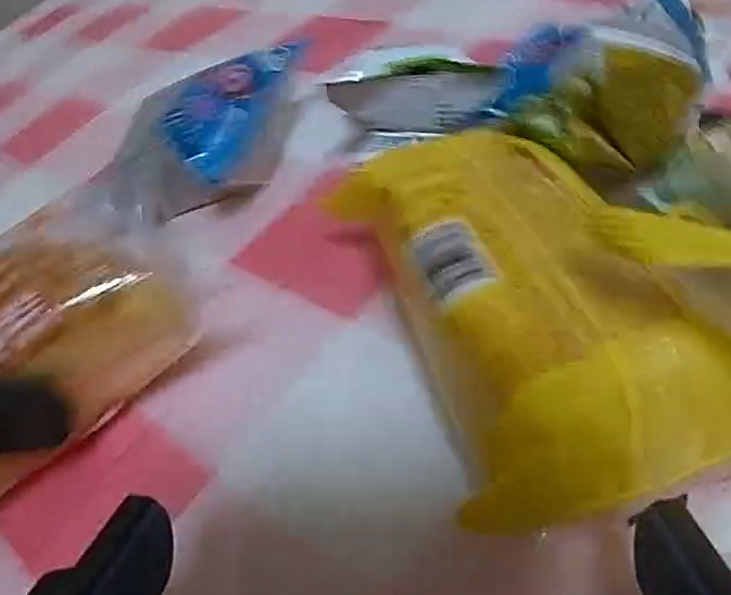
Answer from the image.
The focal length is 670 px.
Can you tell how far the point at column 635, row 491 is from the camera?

It's 10.8 cm away.

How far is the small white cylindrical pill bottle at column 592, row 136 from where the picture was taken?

The camera can't see the small white cylindrical pill bottle from here.

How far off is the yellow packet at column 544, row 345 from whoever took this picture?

The camera is 11.9 cm from the yellow packet at column 544, row 345.

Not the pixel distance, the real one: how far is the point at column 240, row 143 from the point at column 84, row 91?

approx 20.3 cm

